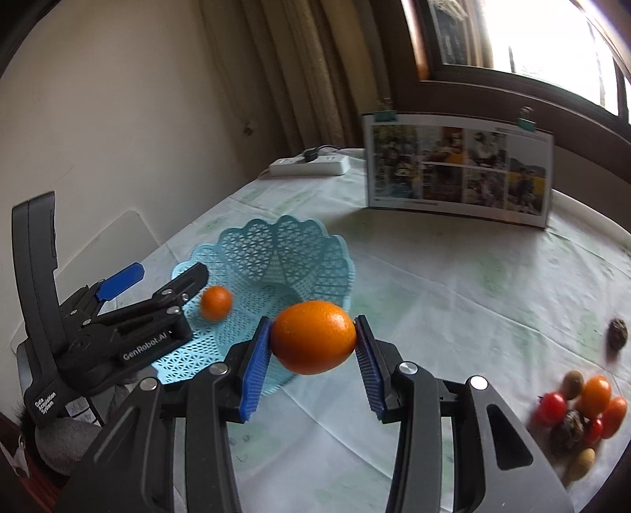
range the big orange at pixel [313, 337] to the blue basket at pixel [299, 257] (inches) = 6.9
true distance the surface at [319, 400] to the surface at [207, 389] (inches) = 5.4
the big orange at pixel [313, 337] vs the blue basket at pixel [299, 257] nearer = big orange
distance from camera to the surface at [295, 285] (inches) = 10.5
